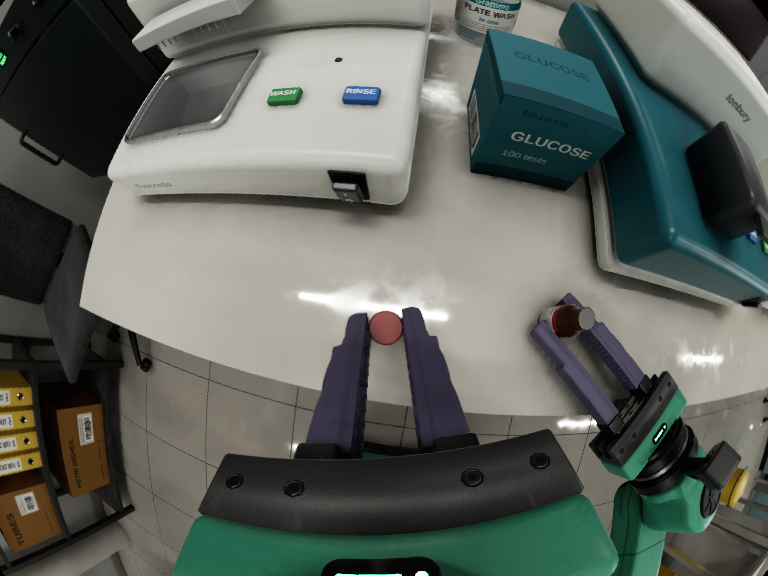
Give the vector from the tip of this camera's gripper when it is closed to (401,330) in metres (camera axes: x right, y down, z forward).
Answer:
(0.009, 0.003, -0.009)

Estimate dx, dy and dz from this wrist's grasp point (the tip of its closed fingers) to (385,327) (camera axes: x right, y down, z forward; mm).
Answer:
(0, 1, -8)

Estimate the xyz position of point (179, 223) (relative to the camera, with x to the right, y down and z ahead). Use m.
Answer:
(-0.213, -0.067, 0.241)

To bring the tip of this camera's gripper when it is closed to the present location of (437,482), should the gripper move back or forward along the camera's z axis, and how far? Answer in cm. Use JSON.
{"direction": "back", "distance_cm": 12.0}

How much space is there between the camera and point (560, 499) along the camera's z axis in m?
0.037

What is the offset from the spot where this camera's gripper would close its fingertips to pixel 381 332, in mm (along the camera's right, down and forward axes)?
(-3, 4, -8)

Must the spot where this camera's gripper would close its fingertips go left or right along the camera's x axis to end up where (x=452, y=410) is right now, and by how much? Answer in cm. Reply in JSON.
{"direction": "right", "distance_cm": 2.0}

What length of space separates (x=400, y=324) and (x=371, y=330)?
17 mm

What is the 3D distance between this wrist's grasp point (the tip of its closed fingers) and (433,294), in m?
0.066

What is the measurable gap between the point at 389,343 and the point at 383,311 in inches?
0.72

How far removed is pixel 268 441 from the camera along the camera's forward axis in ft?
3.081

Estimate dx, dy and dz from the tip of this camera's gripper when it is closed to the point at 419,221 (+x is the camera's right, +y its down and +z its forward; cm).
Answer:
(2.8, -7.5, 6.2)

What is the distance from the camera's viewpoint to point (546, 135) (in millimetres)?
164

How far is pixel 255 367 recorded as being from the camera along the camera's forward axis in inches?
8.47

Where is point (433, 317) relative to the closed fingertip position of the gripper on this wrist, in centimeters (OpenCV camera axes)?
(3.7, 0.2, 5.0)

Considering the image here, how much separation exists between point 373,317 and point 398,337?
0.018 metres

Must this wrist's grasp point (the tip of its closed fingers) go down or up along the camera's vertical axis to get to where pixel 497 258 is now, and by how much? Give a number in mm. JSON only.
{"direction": "up", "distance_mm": 45}

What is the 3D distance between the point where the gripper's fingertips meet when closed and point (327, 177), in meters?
0.105

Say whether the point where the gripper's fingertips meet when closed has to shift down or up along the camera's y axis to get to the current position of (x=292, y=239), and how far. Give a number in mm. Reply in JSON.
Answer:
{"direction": "up", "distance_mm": 61}

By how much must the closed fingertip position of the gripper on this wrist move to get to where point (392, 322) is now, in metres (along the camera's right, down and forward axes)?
(0.004, -0.001, -0.008)
